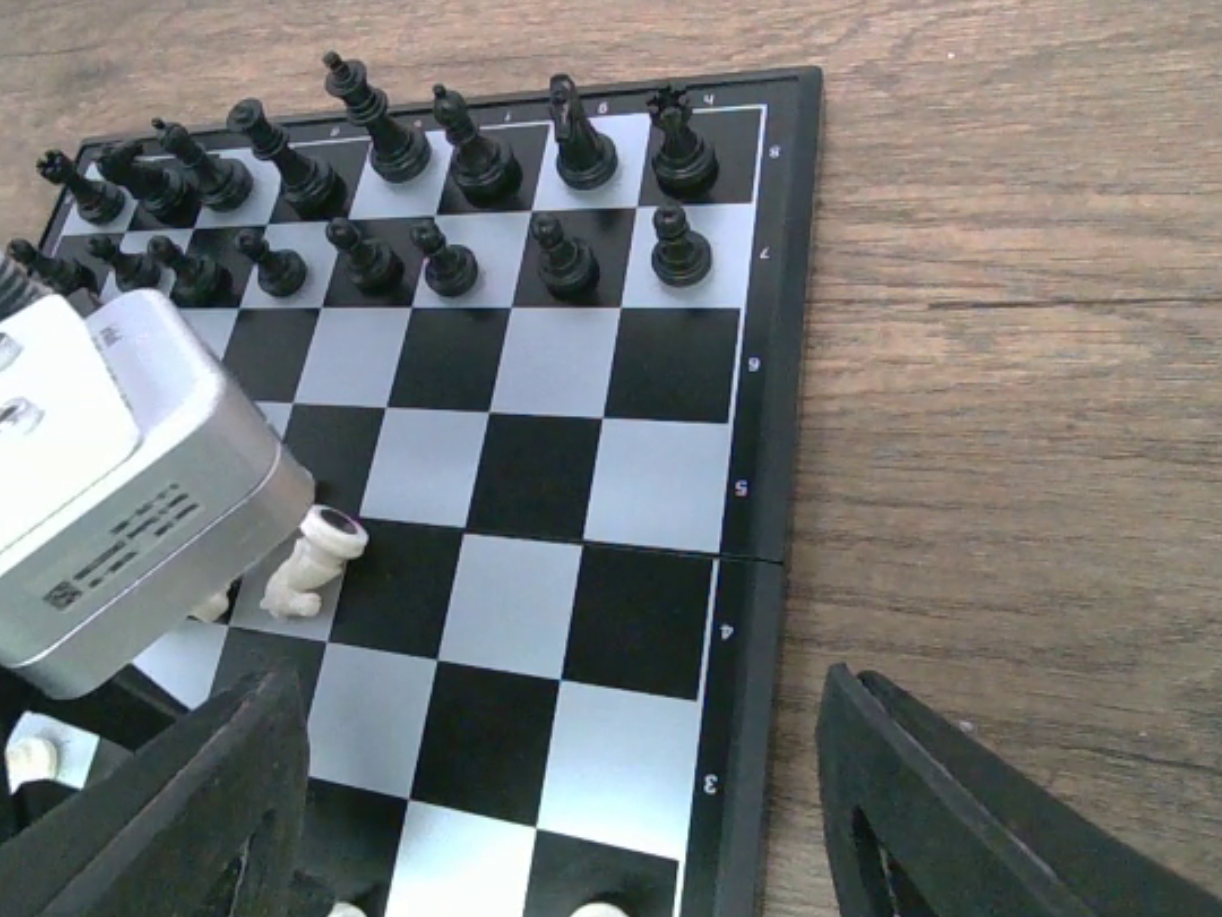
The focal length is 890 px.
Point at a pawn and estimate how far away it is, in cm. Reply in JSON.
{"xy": [451, 270], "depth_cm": 25.0}
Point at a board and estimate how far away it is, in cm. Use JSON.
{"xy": [537, 669], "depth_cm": 20.5}
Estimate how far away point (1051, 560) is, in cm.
19.4
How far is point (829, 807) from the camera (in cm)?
9.5
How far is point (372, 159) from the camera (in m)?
0.281
